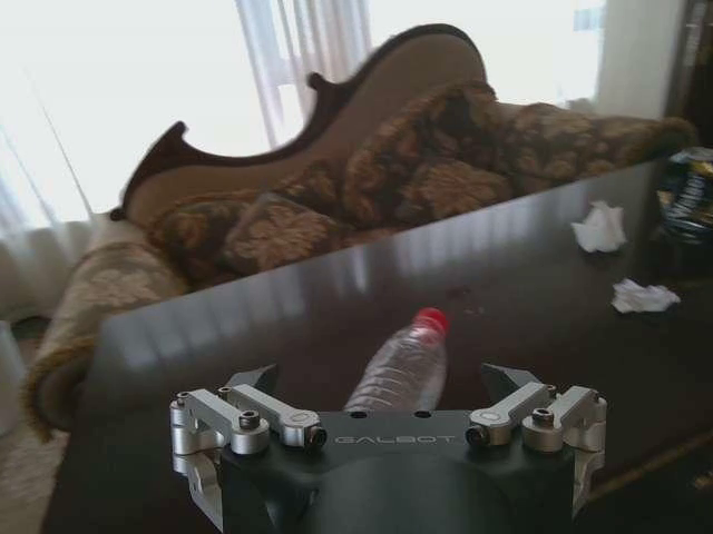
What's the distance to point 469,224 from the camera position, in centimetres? 69.2 centimetres
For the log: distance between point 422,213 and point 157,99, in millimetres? 1382 millimetres
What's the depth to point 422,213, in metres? 1.565 metres
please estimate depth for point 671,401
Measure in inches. 13.8 inches
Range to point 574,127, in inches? 58.0 inches
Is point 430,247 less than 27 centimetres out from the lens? no
